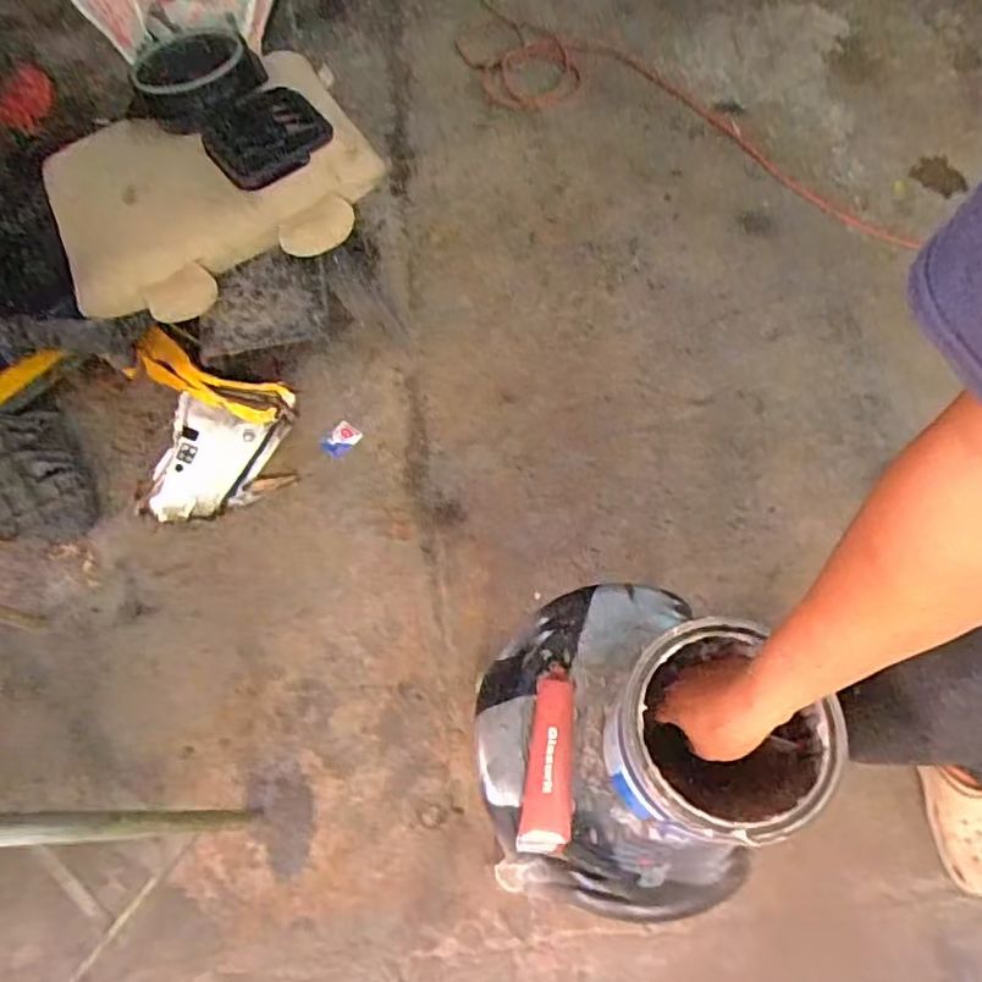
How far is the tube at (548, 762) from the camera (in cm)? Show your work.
Edge pixels: (560, 668), (542, 854)
True span ≈ 18.6 cm
Span in the image = √((560 - 542)² + (854 - 668)²) = 187 px
Focal length ≈ 700 px
Depth = focal length · true span / span in the image = 700 · 18.6 / 187 = 69.6 cm
